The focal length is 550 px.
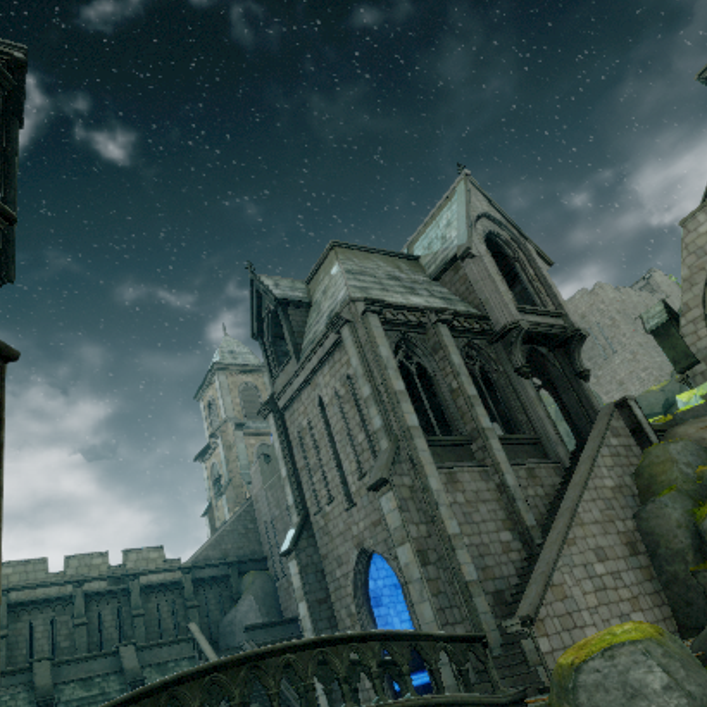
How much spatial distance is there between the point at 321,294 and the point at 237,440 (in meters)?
19.8

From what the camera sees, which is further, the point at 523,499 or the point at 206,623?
the point at 206,623

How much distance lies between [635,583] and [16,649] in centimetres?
2566

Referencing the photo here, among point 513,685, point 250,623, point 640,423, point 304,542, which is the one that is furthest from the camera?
point 250,623

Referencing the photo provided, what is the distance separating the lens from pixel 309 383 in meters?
22.5

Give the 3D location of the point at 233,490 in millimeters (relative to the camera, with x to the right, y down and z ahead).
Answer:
(-8868, 10109, 38832)

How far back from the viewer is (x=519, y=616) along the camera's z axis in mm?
12566

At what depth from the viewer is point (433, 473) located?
1658 centimetres

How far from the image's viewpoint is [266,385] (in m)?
46.1

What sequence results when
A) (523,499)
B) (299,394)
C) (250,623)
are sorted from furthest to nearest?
1. (250,623)
2. (299,394)
3. (523,499)

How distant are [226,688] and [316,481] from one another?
13.3 m

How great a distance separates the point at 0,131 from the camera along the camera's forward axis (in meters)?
11.5

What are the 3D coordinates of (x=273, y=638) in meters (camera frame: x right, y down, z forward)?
(-4.11, 14.48, 26.59)

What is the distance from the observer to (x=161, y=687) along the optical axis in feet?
25.5

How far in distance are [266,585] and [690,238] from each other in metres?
26.7

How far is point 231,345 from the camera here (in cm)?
4830

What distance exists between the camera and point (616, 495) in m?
17.2

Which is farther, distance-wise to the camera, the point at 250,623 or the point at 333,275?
the point at 250,623

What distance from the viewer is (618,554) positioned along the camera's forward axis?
15641 millimetres

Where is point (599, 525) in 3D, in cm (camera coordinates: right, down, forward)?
(668, 484, 1597)

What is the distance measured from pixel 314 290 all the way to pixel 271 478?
40.8ft

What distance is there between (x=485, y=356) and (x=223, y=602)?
1980 centimetres

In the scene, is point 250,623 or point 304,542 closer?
point 304,542
